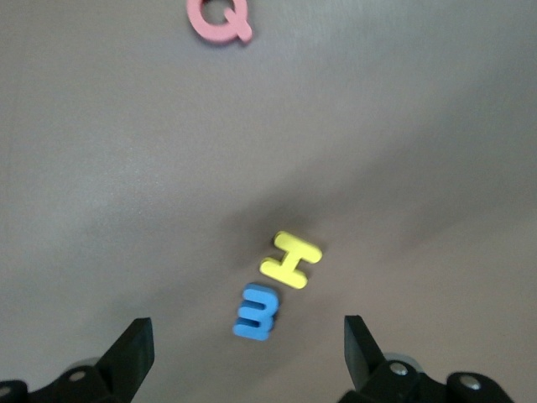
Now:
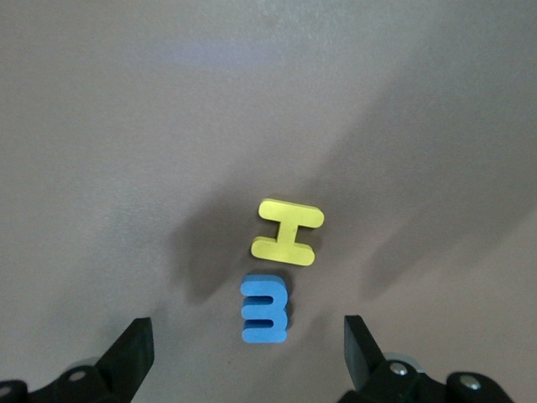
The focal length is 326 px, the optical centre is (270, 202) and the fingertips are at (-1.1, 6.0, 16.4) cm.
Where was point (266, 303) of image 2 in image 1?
[259, 309]
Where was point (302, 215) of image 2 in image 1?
[306, 251]
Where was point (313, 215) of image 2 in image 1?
[314, 253]
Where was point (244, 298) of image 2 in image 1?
[243, 300]
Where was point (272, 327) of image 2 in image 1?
[258, 328]
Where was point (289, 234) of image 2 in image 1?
[292, 262]
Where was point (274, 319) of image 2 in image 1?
[262, 322]
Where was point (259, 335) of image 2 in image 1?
[247, 331]
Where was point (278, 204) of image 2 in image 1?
[290, 238]
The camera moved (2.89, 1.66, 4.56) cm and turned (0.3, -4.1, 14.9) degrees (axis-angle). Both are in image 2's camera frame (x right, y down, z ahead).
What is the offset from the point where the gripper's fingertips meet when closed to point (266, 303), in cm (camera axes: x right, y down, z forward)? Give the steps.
Same point in image 1: (259, 309)
Lens distortion: small
With the camera's turn undone = (259, 309) rotated by (-0.3, 4.1, -14.9) degrees = (310, 307)
Shift in x = 310 - 266 = 44 px
Pixels from centre = 310 - 270 = 40 px
Depth = (focal length · move right - pixels from centre · move ahead) / shift = (326 · 2.89 - 40 · 4.56) / 44 = (942.14 - 182.4) / 44 = 759.74 / 44 = 17.3 cm
Right of the camera = (x - centre x) · depth / focal length = (266 - 270) · 17.3 / 326 = -0.2 cm
Down from the camera = (y - centre y) · depth / focal length = (303 - 202) · 17.3 / 326 = 5.4 cm
From the fingertips = (right, down, depth) - fingertips = (-0.2, 5.4, 17.3) - (-1.1, 6.0, 16.4) = (0.9, -0.6, 0.9) cm
Would the fingertips close on that exact spot? maybe
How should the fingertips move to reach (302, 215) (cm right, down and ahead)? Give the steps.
Same point in image 1: (306, 251)
Lens distortion: small
With the camera's turn undone = (306, 251) rotated by (-0.3, 4.1, -14.9) degrees = (341, 239)
Shift in x = 341 - 302 = 39 px
Pixels from centre = 341 - 270 = 71 px
Depth = (focal length · move right - pixels from centre · move ahead) / shift = (326 · 2.89 - 71 · 4.56) / 39 = (942.14 - 323.76) / 39 = 618.38 / 39 = 15.9 cm
Right of the camera = (x - centre x) · depth / focal length = (302 - 270) · 15.9 / 326 = 1.6 cm
Down from the camera = (y - centre y) · depth / focal length = (215 - 202) · 15.9 / 326 = 0.6 cm
From the fingertips = (right, down, depth) - fingertips = (1.6, 0.6, 15.9) - (-1.1, 6.0, 16.4) = (2.7, -5.4, -0.5) cm
Would the fingertips close on that exact spot? no
